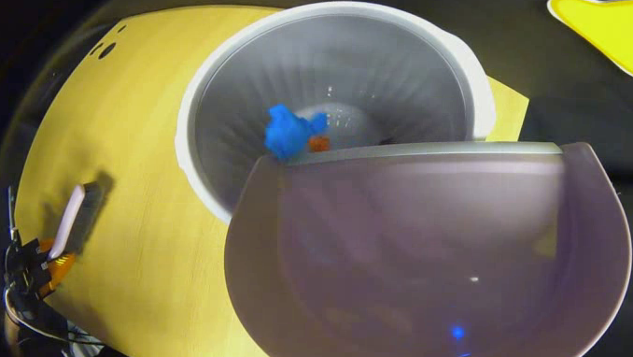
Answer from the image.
Need depth of pixel (578, 115) from the camera.
(A) 717 mm
(B) 1554 mm
(C) 331 mm
Answer:
C
Is the white ribbed garbage bin at (240, 80) more in the foreground than the pale dustpan at (427, 264)?
(A) No
(B) Yes
Answer:
A
Distance from the white ribbed garbage bin at (240, 80) to pixel (517, 107)?
(A) 1356 mm
(B) 471 mm
(C) 670 mm
(D) 954 mm
Answer:
B
